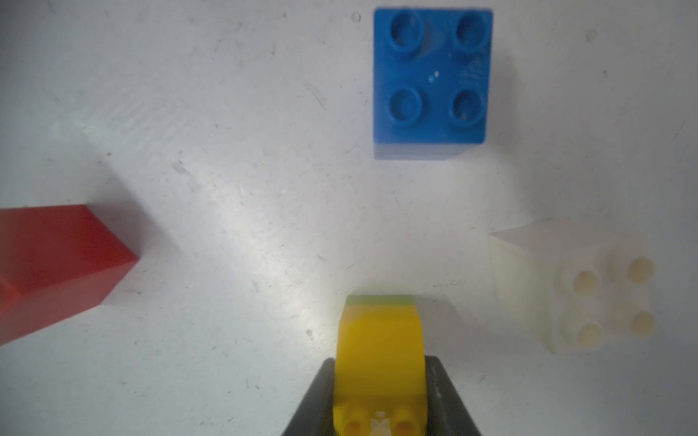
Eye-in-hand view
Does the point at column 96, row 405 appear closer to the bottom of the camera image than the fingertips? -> yes
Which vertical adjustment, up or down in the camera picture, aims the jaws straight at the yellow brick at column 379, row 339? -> up
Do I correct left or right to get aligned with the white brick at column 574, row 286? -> right
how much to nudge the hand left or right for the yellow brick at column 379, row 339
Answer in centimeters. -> right 0.3 centimeters
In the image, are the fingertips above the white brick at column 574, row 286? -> no
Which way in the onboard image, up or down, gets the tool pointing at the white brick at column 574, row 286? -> up
